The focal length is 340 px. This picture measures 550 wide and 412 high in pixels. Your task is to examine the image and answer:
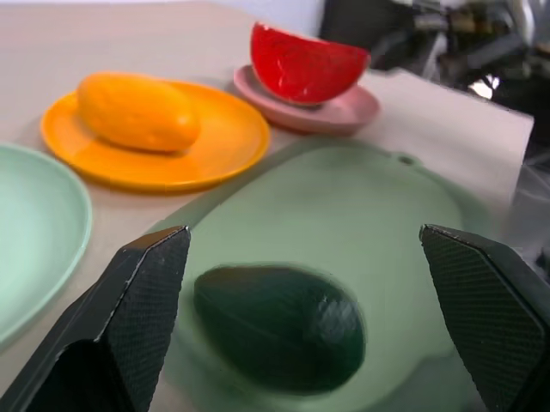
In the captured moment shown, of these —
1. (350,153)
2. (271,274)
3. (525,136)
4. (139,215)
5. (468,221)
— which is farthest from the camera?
(525,136)

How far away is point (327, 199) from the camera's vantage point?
11.04 inches

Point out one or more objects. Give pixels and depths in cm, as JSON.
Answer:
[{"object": "avocado", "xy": [280, 327], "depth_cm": 13.8}]

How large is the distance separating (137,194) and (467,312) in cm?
22.6

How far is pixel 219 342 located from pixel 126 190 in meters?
0.143

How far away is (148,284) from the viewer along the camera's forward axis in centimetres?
7.2

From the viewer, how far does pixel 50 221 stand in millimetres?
206

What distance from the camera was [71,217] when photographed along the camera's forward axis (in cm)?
20.7

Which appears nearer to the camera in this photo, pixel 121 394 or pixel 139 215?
pixel 121 394

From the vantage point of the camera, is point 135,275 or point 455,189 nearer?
point 135,275

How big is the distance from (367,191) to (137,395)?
10.44 inches

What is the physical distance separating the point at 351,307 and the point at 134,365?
3.86 inches

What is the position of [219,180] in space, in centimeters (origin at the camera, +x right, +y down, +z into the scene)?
(-4.3, -2.1, 26.3)

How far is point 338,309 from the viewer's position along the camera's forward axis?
139 mm

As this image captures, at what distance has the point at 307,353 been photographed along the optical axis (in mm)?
135

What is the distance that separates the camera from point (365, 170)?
1.086 feet

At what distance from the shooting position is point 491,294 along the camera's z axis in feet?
0.226

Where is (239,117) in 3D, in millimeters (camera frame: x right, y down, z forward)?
(-38, -96, 356)
